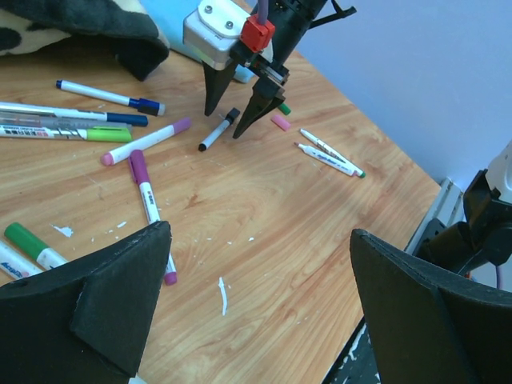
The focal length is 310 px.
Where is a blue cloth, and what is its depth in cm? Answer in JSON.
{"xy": [168, 14], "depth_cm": 47.7}
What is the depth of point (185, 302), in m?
0.254
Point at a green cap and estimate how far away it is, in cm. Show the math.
Location: (26, 240)
Opposite edges: (7, 226), (40, 252)
Span in the image = sqrt((40 - 7)^2 + (252 - 226)^2) = 42 px
True span: about 3.1 cm
Depth = focal length * true span / span in the image = 310 * 3.1 / 42 = 22.9 cm
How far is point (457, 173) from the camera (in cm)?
67.9
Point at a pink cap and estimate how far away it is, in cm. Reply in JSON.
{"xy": [171, 278], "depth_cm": 25.1}
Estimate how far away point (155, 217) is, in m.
0.278
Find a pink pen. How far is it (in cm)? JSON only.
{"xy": [136, 160], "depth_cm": 30.5}
